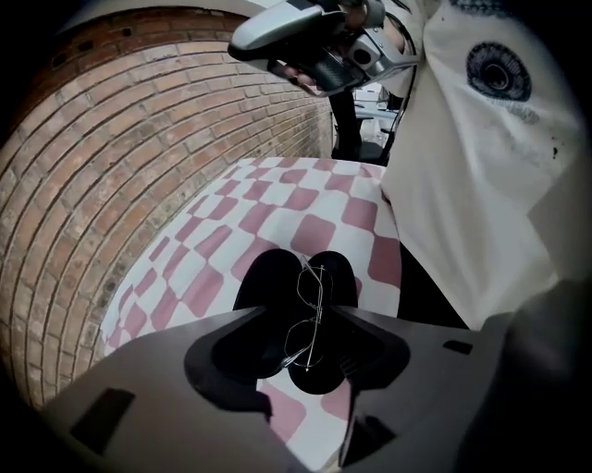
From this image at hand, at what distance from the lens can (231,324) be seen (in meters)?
0.071

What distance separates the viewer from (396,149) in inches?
8.32

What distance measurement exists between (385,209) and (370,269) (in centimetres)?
14.0

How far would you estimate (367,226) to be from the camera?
238mm

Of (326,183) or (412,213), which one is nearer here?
(412,213)

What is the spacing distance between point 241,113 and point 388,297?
30.95 inches

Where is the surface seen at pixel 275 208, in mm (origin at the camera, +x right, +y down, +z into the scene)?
(-48, -66, 308)

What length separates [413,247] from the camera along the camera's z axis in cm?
19.4

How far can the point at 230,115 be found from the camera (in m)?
0.432

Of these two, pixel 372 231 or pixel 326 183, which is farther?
pixel 326 183

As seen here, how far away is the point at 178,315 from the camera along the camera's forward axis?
0.611 ft

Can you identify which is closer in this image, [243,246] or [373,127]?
[243,246]

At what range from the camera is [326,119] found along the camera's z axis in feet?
3.948

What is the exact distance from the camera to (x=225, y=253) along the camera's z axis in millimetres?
252

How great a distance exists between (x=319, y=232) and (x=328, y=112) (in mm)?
1712

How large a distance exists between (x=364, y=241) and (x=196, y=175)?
0.557 metres

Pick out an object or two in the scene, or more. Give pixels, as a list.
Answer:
- open black glasses case (261,287)

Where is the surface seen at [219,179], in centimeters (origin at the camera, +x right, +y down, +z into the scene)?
(-28.8, -21.8, 46.5)
